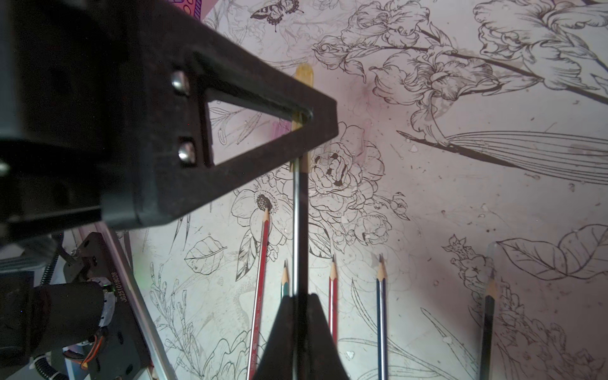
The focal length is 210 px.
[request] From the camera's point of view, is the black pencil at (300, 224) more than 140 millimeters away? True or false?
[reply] False
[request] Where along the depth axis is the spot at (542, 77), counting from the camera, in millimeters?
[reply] Approximately 186 millimeters
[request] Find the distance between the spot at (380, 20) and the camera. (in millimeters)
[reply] Approximately 258 millimeters
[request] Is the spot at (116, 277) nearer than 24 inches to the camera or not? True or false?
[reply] True
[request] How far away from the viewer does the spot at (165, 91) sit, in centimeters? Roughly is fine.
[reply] Approximately 6 centimeters
